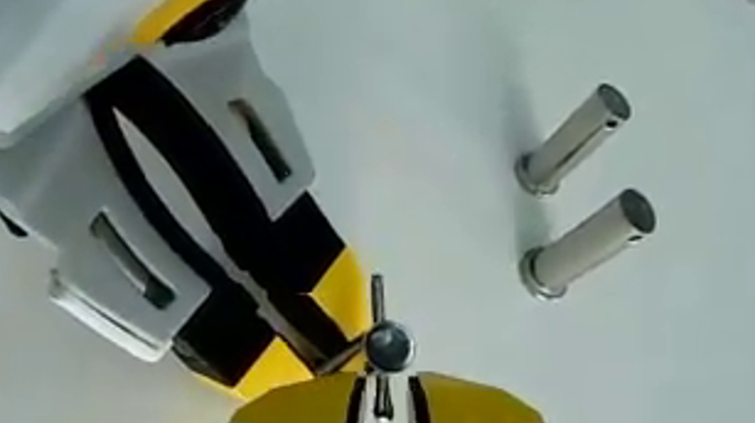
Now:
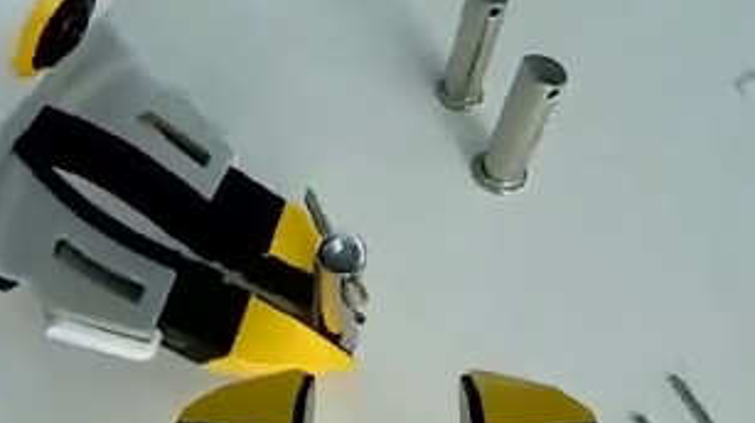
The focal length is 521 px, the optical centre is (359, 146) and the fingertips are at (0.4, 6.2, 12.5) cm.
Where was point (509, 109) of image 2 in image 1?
[585, 228]
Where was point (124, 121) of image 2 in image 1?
[214, 101]
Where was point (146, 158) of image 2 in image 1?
[224, 152]
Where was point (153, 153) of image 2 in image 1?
[233, 149]
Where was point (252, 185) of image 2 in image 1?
[319, 217]
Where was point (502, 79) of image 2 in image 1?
[591, 196]
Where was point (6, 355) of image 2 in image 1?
out of view
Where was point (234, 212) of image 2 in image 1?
[292, 241]
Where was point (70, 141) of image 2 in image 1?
[149, 103]
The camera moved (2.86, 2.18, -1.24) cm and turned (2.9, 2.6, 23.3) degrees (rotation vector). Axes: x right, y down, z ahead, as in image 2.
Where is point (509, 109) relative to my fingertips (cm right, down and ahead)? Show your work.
In image 1: (585, 228)
Lens distortion: too large to triangulate
Depth by eye ≈ 20.7 cm
Right of the camera = (x − centre x) × depth ÷ focal length = (509 − 359) × 20.7 ÷ 521 = 6.0 cm
Down from the camera = (y − centre y) × depth ÷ focal length = (109 − 146) × 20.7 ÷ 521 = -1.5 cm
From the fingertips = (right, down, depth) − fingertips = (6.0, -1.5, 20.7) − (0.4, 6.2, 12.5) = (5.6, -7.7, 8.2) cm
Between the fingers? no
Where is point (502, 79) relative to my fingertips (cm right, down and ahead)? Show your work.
In image 1: (591, 196)
Lens distortion: too large to triangulate
Depth by eye ≈ 28.6 cm
Right of the camera ≈ 8.2 cm
Down from the camera ≈ -3.8 cm
From the fingertips = (right, down, depth) − fingertips = (8.2, -3.8, 28.6) − (0.4, 6.2, 12.5) = (7.8, -10.0, 16.1) cm
Between the fingers? no
